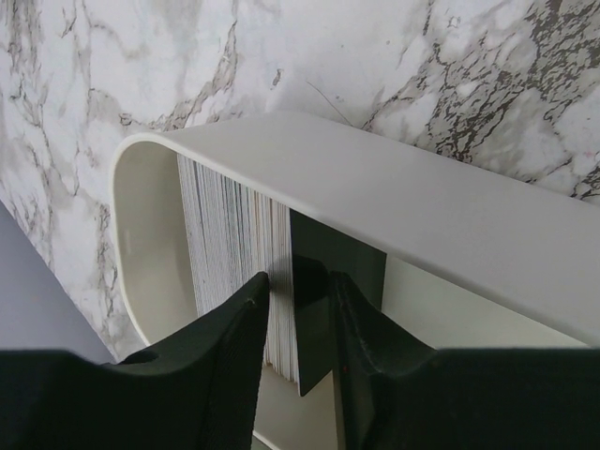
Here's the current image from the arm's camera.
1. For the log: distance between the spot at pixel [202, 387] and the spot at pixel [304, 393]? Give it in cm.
approx. 10.4 cm
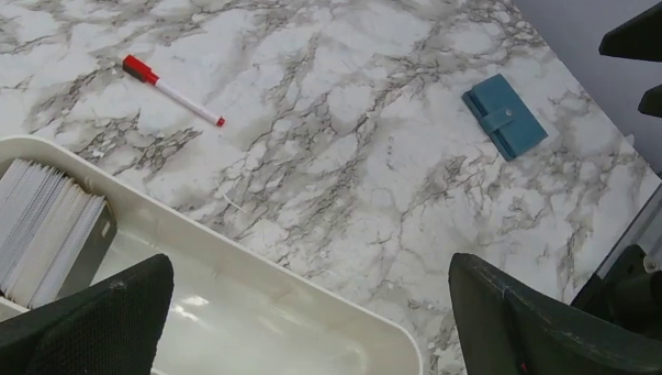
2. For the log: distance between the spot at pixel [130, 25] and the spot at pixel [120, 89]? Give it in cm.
approx. 7.6 cm
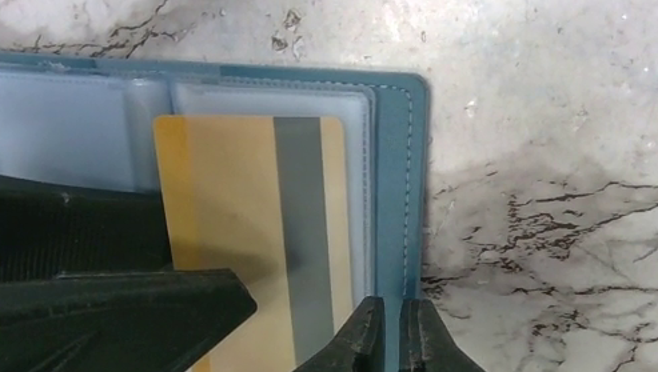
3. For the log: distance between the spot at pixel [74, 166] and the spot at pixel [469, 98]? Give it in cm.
approx. 12.4 cm
